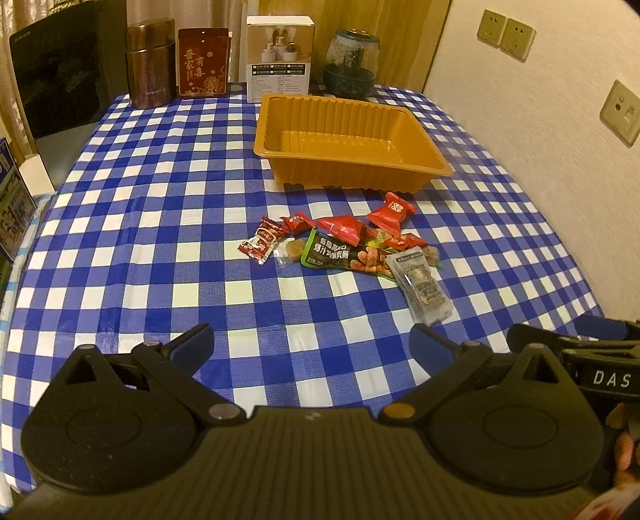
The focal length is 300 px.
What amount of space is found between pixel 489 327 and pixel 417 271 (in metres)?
0.120

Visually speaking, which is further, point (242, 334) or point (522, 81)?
point (522, 81)

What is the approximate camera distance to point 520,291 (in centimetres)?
34.2

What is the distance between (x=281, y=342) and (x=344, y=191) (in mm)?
240

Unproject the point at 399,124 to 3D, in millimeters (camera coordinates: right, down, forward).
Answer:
(165, -242, 510)

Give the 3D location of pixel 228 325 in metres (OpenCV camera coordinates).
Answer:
(-0.080, 0.069, 0.272)

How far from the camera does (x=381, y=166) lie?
378 millimetres

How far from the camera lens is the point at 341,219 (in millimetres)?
326

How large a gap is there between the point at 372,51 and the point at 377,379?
2.147 ft

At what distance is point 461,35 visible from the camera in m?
0.566

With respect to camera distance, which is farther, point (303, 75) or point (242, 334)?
point (303, 75)

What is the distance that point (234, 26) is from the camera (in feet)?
3.667

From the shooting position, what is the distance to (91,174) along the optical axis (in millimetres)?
375

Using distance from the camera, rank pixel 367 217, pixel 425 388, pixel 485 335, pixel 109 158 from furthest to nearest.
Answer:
pixel 109 158 → pixel 367 217 → pixel 485 335 → pixel 425 388

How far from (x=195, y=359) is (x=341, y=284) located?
0.744 feet

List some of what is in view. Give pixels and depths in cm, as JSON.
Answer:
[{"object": "checked bench cloth", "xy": [160, 208], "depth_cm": 35.3}]

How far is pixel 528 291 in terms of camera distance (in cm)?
34.5

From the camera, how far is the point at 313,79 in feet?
2.271
